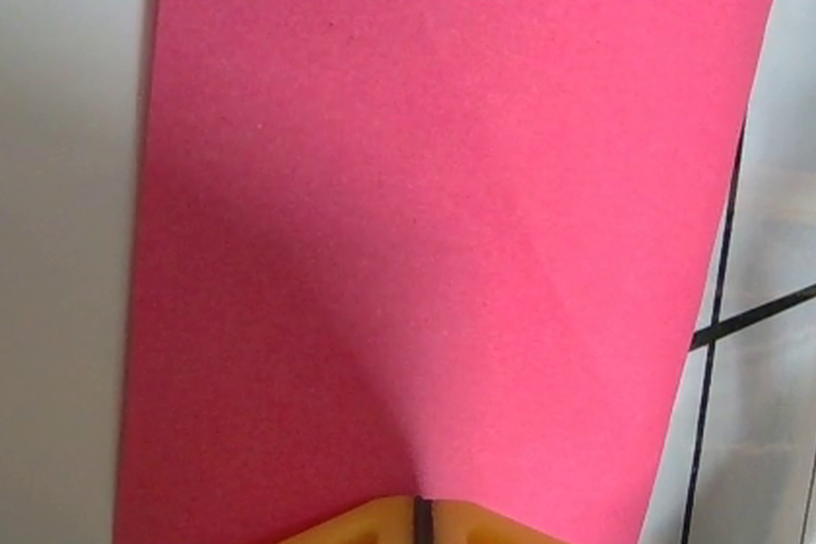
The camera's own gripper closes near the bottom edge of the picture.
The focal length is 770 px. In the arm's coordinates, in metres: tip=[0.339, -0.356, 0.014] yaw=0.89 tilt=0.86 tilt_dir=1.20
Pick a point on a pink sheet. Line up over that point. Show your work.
Pink sheet: at (461, 20)
Where the gripper would land: (408, 530)
Gap right in the image ~ 0.007 m
Gap up in the image ~ 0.061 m
Image right, in the arm's axes = (cos(yaw), sin(yaw)) = (cos(0.89), sin(0.89)) = (0.629, 0.777)
Image up, in the arm's axes = (-sin(yaw), cos(yaw)) = (-0.777, 0.629)
Move = gap right * image right + gap up * image up = 0.007 * (0.629, 0.777) + 0.061 * (-0.777, 0.629) = (-0.043, 0.044) m
Goal = tip + move = (0.339, -0.356) + (-0.043, 0.044) = (0.296, -0.312) m
Length of the move = sqrt((-0.043)**2 + 0.044**2) = 0.062 m
Already lined up (within 0.02 m)? 0.062 >= 0.02, so no
